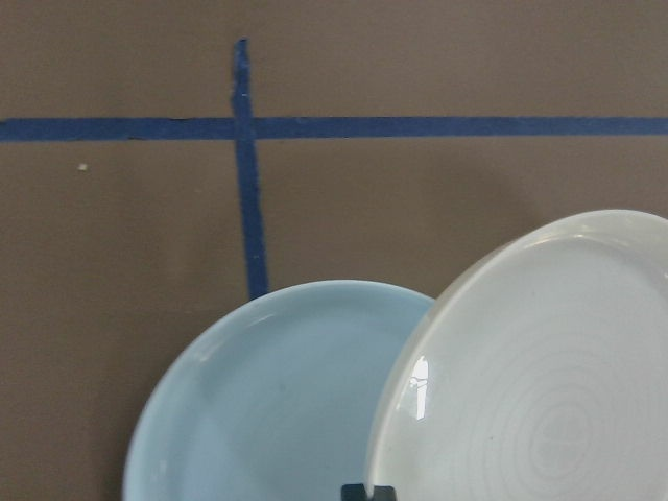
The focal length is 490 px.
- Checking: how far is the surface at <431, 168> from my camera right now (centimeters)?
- 23.7 centimeters
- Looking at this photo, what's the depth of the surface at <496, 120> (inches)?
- 9.5 inches
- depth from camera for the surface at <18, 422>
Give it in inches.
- 7.9 inches
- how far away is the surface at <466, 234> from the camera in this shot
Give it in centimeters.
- 24.2 centimeters
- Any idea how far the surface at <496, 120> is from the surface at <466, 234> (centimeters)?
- 5.8 centimeters
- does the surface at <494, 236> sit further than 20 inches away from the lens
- No
